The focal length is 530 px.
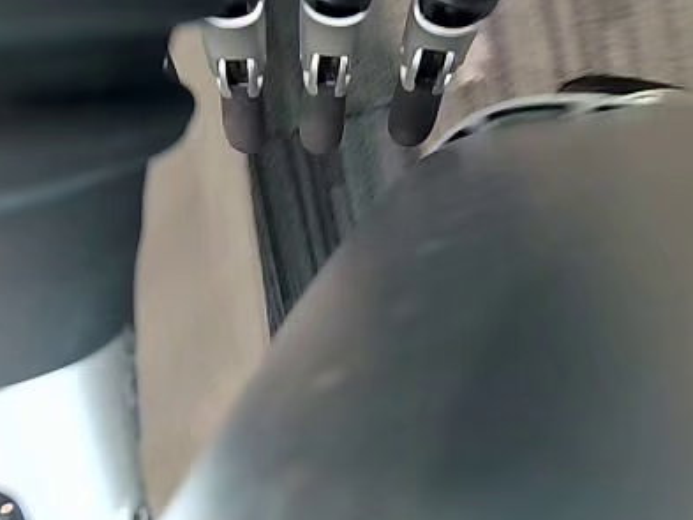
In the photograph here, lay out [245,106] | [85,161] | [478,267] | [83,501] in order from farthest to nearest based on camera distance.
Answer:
[245,106], [478,267], [83,501], [85,161]

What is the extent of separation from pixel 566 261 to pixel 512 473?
0.158ft

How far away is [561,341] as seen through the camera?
97 millimetres

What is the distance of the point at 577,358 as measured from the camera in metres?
0.094

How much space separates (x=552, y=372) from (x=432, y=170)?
0.262ft

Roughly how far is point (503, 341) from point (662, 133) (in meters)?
0.084

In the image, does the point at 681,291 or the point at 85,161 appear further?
the point at 681,291

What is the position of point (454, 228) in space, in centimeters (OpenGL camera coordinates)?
(2.4, 0.7, -12.6)

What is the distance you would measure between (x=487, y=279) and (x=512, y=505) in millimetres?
45

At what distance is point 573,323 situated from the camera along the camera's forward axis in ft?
0.328

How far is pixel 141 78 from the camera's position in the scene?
0.198ft

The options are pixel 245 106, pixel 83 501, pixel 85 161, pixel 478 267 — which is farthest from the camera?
pixel 245 106

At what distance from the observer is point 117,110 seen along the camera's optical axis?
0.192 ft

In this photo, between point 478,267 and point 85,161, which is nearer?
point 85,161

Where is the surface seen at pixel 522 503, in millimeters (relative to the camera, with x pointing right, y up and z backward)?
(24, -34, -77)

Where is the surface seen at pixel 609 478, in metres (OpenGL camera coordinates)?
(0.037, -0.031, -0.079)

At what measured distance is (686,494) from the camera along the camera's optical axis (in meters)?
0.077

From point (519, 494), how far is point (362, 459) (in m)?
0.023

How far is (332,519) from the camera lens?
0.078 meters

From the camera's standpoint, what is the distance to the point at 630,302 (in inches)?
4.05

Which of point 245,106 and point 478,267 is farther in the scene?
point 245,106

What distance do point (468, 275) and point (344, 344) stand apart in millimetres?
30

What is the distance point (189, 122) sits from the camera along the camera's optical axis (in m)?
0.067
